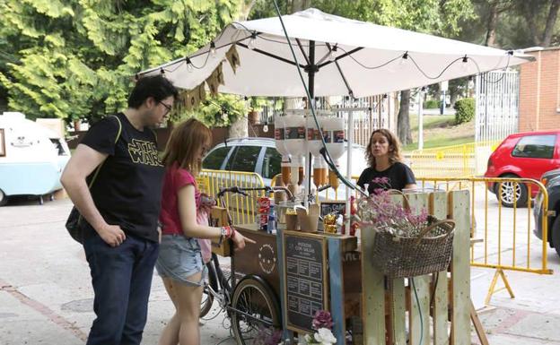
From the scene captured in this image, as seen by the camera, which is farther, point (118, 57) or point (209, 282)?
point (118, 57)

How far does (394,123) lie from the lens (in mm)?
22422

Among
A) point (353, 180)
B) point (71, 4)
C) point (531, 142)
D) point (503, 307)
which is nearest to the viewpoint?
point (503, 307)

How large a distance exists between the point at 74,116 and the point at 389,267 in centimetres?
1576

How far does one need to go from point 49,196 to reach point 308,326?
1348 centimetres

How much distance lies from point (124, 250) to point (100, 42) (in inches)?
577

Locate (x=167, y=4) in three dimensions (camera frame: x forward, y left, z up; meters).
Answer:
(16.62, 3.22, 4.83)

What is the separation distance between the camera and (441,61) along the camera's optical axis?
5219 millimetres

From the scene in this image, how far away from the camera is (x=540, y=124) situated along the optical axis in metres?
19.7

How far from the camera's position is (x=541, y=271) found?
18.4 ft

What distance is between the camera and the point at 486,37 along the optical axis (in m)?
31.9

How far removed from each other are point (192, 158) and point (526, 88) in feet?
60.5

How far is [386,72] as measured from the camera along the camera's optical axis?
575 centimetres

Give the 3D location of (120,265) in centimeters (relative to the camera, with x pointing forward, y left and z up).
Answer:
(310, 85, -50)

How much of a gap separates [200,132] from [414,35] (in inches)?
72.8

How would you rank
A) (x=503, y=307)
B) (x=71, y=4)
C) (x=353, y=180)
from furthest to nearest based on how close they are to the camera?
(x=71, y=4)
(x=353, y=180)
(x=503, y=307)

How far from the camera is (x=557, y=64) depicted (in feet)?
62.0

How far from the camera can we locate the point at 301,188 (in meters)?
4.96

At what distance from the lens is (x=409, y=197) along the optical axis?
355cm

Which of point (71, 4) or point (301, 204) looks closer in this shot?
point (301, 204)

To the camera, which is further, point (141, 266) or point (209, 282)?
point (209, 282)

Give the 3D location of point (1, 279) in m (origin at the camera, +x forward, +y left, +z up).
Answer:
(7.17, 3.44, -1.32)

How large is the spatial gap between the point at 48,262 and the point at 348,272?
19.3 ft
